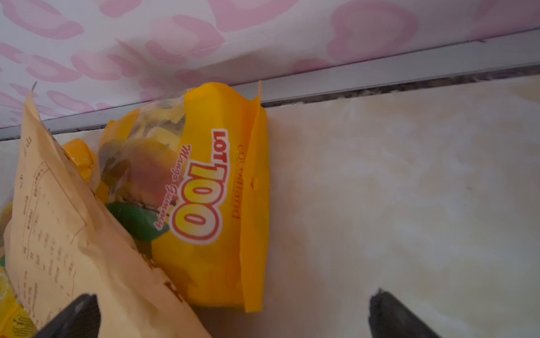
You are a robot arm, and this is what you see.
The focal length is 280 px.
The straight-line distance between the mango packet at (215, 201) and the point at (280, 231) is 62 mm.
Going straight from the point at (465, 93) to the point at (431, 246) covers 85 mm.
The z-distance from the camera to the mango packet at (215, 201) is 163 mm.
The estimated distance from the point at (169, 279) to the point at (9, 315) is 208 mm.
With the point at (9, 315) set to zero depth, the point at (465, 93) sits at -48 mm.
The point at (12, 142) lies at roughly 429 mm from the camera.
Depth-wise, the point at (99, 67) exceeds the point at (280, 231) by 61 mm.
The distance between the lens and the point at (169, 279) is 145 mm.
